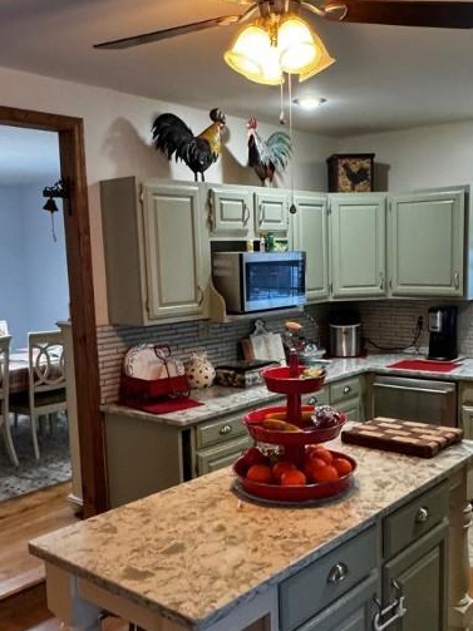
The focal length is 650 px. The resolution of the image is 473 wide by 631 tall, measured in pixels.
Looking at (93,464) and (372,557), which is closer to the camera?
(372,557)

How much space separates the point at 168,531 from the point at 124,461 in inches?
72.0

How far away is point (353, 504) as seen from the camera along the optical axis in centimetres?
182

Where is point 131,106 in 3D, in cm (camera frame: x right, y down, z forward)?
(-57, -115, 372)

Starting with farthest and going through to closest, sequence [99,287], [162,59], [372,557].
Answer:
[99,287] → [162,59] → [372,557]

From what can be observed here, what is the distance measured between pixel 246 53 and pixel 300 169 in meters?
3.00

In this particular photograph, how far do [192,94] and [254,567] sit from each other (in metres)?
2.88

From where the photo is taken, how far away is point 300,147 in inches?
190

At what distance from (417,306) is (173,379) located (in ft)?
6.87

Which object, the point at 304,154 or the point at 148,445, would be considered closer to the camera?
the point at 148,445

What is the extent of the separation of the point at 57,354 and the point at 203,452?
8.58 feet

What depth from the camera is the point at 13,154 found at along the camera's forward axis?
578 centimetres

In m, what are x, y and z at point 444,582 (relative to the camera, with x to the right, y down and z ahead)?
(0.71, 0.91, 2.13)

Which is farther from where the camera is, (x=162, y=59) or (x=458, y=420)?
(x=458, y=420)

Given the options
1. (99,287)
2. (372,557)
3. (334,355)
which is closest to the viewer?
(372,557)

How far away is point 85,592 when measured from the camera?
1647 millimetres

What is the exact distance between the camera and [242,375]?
3.80 meters

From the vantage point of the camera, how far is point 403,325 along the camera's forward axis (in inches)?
190

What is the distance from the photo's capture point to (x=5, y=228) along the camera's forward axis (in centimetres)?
804

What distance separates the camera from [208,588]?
1.41 metres

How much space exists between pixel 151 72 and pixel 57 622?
2618 mm

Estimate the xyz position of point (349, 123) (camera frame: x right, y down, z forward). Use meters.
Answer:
(0.78, -1.31, 4.51)

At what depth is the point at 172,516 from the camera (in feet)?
6.02
